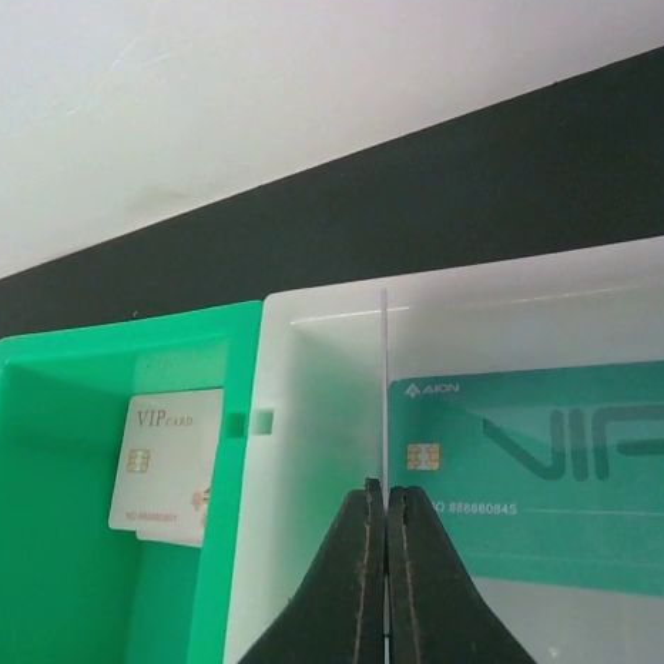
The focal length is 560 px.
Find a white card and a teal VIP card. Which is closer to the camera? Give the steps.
White card: at (170, 442), depth ≈ 22.1 cm
Teal VIP card: at (560, 475), depth ≈ 15.9 cm
Depths: 15.9 < 22.1
Closer: teal VIP card
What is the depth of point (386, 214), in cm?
24.1
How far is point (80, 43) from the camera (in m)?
0.212
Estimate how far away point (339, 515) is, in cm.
8.0
